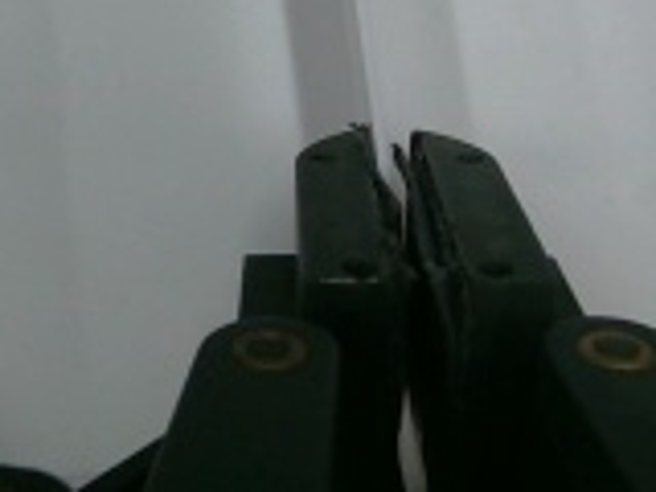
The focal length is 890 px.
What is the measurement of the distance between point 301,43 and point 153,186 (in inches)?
1.78

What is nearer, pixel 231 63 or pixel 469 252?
pixel 469 252

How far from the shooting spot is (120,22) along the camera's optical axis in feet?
0.64

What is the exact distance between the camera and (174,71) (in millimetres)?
194

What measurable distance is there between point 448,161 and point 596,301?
0.10 m

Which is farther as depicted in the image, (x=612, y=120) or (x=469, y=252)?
(x=612, y=120)

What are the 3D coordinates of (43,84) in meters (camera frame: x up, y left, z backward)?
(0.036, 0.064, -0.195)

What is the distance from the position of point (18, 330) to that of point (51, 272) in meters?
0.01

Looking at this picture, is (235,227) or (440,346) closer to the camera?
(440,346)

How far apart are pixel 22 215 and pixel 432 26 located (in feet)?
0.32

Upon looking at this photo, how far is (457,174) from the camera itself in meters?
0.10

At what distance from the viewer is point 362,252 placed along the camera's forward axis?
8.5cm

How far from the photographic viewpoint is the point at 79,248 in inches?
7.58

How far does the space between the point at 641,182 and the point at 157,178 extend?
10.3 centimetres

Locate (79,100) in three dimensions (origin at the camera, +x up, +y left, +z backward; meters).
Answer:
(0.033, 0.055, -0.195)

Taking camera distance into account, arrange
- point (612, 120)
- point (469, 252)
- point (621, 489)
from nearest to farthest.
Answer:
point (621, 489) < point (469, 252) < point (612, 120)

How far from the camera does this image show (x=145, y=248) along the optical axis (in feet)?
0.63

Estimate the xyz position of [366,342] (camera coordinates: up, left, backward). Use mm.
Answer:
(-8, -3, -82)

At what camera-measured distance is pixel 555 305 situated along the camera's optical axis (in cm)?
8.1

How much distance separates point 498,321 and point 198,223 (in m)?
0.12

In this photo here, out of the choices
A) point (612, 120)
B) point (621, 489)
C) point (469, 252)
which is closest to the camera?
point (621, 489)

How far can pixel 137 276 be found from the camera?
0.19 metres

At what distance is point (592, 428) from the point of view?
0.07 meters
